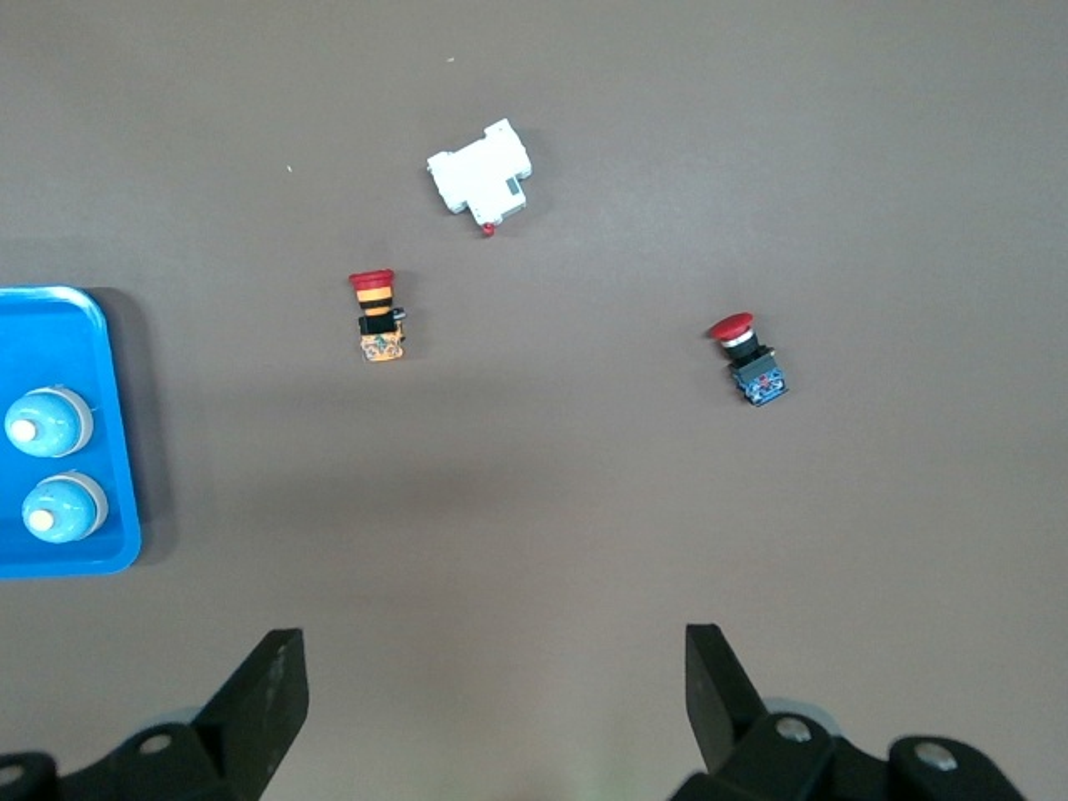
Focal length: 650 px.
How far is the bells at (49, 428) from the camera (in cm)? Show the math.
Actual span ≈ 6.2 cm
Endpoints: (49, 387), (49, 458)
Span in the image = 458 - 387 = 71 px
Distance = focal length * actual span / span in the image = 650 * 6.2 / 71 = 56.8 cm
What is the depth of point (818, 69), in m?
0.540
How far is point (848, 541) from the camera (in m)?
0.615
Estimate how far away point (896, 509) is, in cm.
60.9
